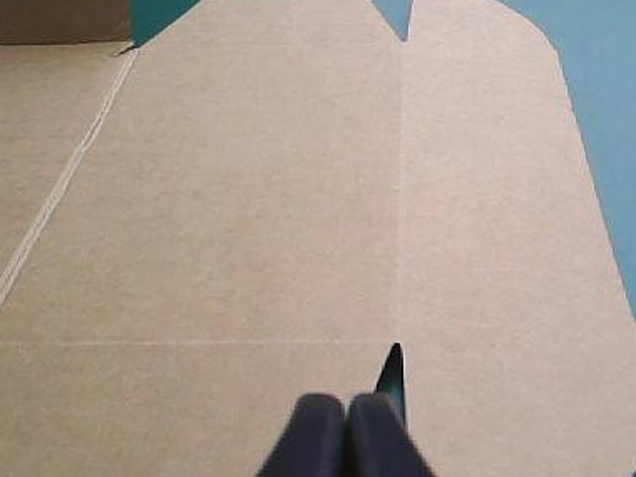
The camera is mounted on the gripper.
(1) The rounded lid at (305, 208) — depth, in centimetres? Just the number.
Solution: 42.6
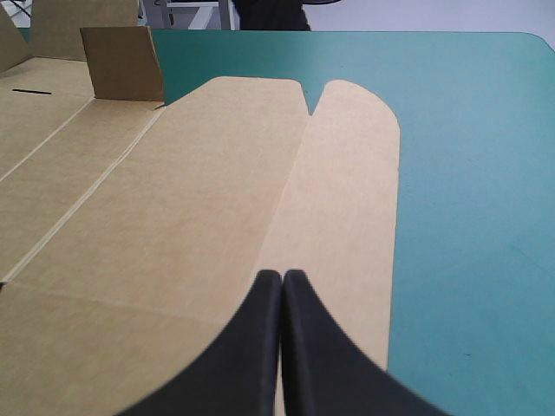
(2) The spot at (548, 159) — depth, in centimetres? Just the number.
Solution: 43.1
